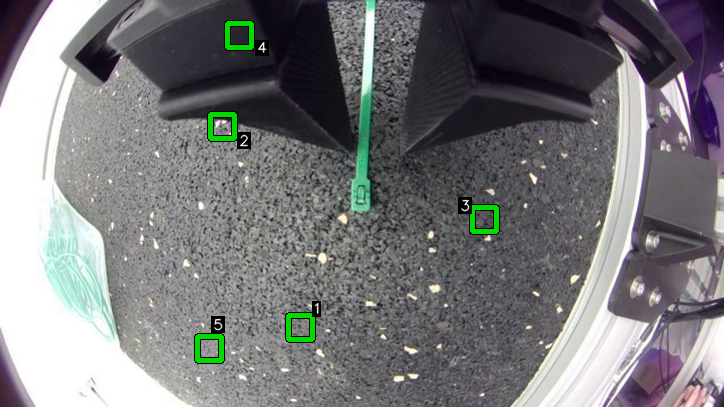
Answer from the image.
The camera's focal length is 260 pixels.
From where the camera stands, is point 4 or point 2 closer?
point 4
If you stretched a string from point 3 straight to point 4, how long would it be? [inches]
4.7
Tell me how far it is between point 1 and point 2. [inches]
4.6
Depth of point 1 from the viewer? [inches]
5.0
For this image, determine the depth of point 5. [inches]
5.3
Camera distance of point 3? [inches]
4.6
